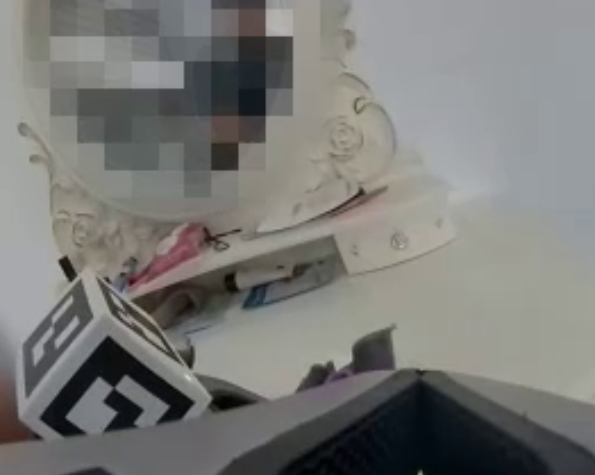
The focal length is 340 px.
point 396,37 or point 135,94 nearer to camera -> Point 396,37.
point 562,217 or point 314,219 nearer to camera -> Point 314,219.
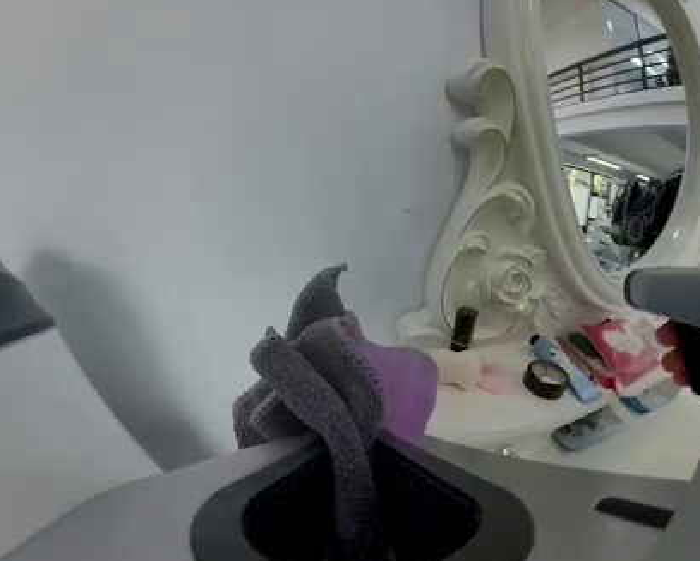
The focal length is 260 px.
point 208,412 or point 232,182 nearer to camera -> Point 232,182.
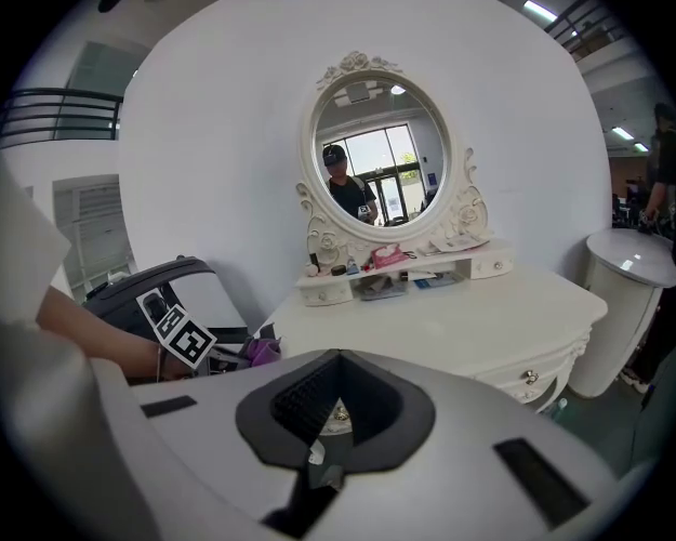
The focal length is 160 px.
point 488,235 or point 249,266 nearer to camera -> Point 488,235.
